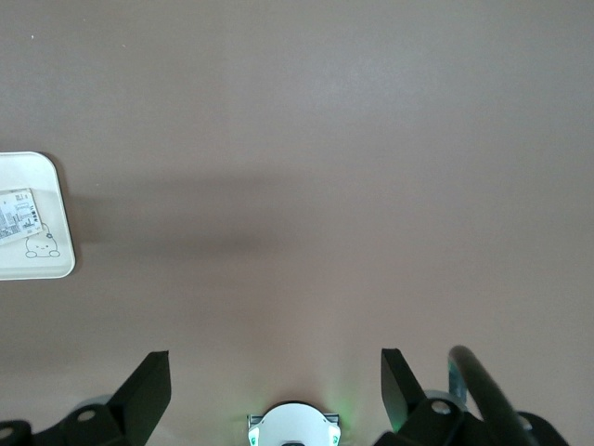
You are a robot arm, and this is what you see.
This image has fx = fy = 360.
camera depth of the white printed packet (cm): 59.7
